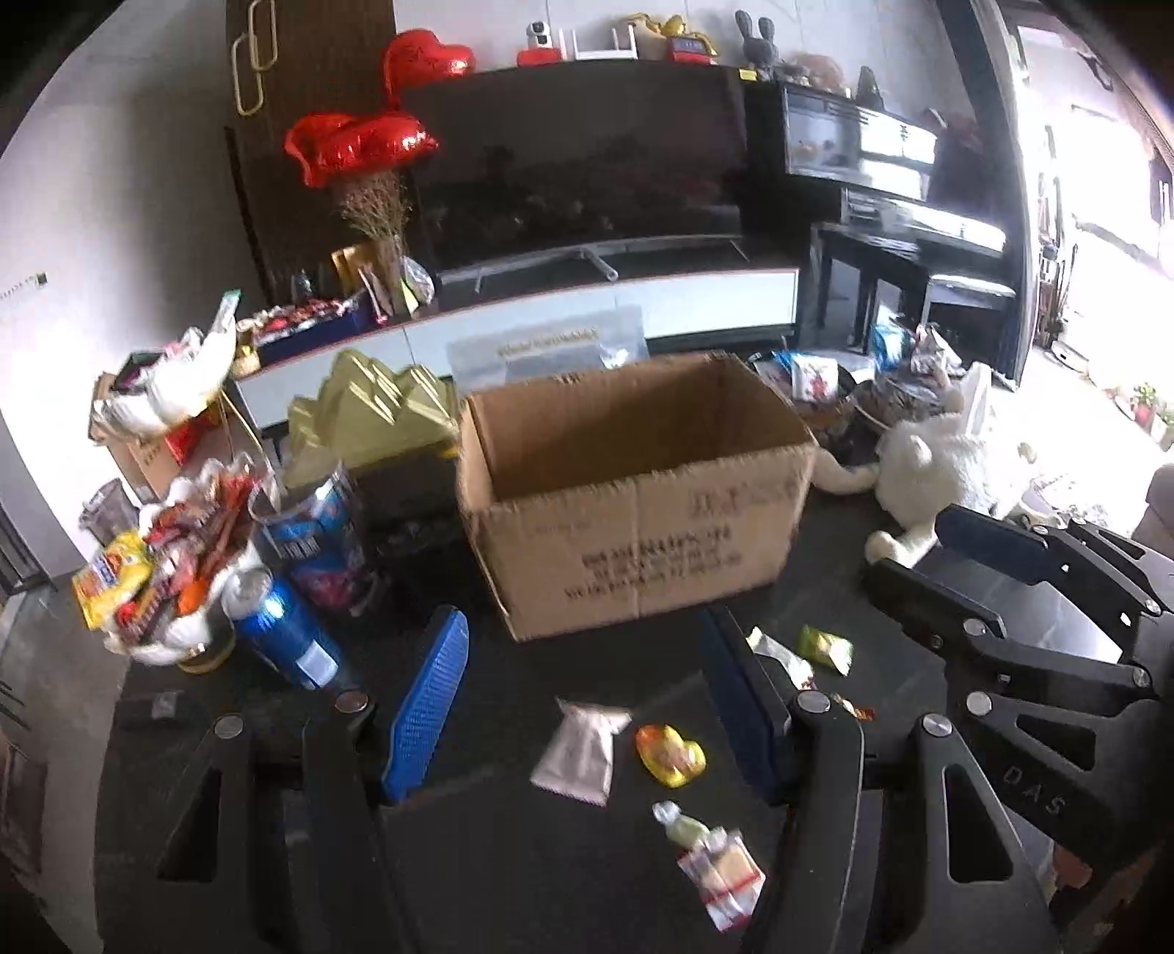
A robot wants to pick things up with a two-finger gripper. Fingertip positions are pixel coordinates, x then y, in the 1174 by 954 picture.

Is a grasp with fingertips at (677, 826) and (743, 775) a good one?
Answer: No

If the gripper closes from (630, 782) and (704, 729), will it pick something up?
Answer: Yes

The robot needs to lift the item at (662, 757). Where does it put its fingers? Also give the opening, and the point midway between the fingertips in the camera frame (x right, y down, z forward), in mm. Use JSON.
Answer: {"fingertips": [[632, 776], [703, 732]], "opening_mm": 59, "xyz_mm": [60, 176, 270]}

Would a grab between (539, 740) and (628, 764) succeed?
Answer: Yes

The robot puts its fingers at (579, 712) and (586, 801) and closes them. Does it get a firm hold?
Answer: No

